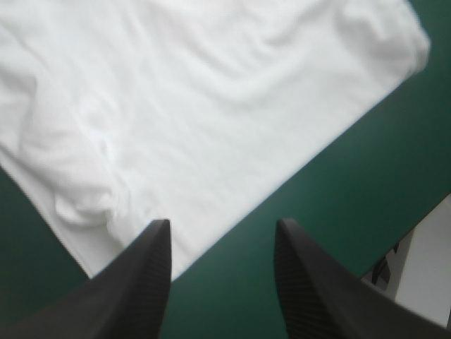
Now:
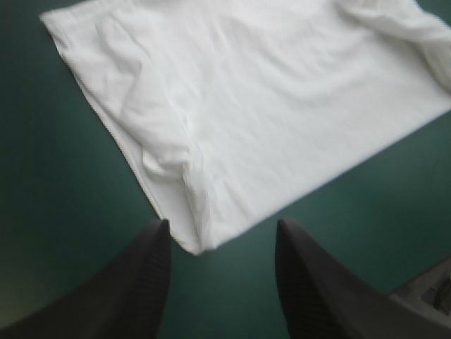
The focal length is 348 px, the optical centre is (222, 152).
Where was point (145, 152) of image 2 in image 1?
[58, 197]
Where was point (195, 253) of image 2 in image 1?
hidden
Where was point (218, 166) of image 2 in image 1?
[149, 195]
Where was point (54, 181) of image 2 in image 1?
out of view
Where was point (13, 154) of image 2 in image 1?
out of view
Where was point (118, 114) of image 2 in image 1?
[16, 150]
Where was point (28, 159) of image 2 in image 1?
out of view
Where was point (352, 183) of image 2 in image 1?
[292, 191]
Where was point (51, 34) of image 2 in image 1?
out of view
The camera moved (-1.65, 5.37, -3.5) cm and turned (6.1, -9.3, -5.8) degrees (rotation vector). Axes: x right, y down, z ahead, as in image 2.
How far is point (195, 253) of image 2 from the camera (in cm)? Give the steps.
In image 1: hidden, so can't triangulate
Estimated depth ≈ 32.5 cm
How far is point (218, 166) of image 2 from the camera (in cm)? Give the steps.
In image 1: (149, 195)
Lens distortion: small
With the camera's turn undone = (149, 195) rotated by (-6.1, 9.3, 5.8) degrees = (200, 227)
Disparity in y = 227 - 166 = 61 px
Pixels from centre = 227 - 152 = 75 px
Depth = (focal length × move down - pixels from centre × move ahead) / disparity = (348 × 5.37 - 75 × (-3.5)) / 61 = (1868.76 - (-262.5)) / 61 = 2131.26 / 61 = 34.9 cm
